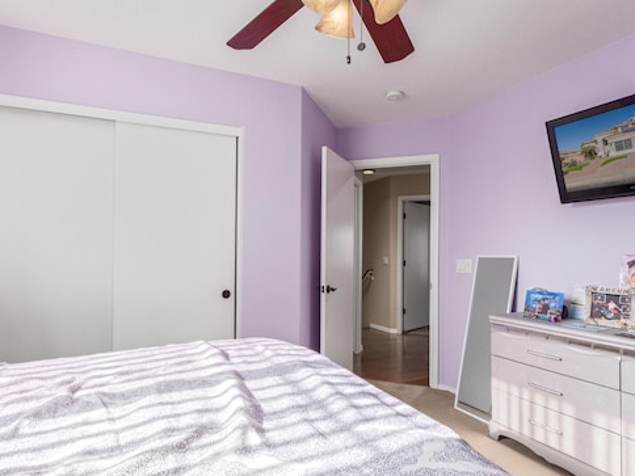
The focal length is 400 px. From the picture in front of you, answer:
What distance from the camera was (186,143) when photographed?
8.68 ft

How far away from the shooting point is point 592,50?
2.49 metres

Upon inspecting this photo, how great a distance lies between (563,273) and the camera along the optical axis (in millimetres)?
2645

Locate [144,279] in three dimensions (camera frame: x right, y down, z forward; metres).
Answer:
(-1.11, 0.27, 2.50)

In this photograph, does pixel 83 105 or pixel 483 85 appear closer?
pixel 83 105

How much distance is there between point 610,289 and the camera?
87.7 inches

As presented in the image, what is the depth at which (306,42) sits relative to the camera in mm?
2354

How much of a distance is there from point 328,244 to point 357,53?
1387mm

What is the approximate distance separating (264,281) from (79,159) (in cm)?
140

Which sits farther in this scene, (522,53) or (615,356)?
(522,53)

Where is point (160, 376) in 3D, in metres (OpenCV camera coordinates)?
(-0.54, 0.47, 1.32)

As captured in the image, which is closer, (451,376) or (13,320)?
(13,320)

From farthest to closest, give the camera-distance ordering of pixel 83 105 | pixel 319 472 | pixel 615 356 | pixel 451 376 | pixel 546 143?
pixel 451 376 → pixel 546 143 → pixel 83 105 → pixel 615 356 → pixel 319 472

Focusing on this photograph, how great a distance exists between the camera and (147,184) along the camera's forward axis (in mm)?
2526

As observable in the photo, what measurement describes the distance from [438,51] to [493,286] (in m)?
1.74

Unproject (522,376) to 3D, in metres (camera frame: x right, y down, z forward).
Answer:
(1.23, 0.84, 2.41)

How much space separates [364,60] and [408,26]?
0.43 meters

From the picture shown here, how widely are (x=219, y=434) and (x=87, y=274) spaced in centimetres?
188

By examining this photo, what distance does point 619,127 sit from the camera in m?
2.20

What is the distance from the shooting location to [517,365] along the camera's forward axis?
244 cm

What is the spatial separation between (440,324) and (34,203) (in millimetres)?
3200

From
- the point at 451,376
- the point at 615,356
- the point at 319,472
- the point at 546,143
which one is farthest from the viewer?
the point at 451,376

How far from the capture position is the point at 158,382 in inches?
49.6
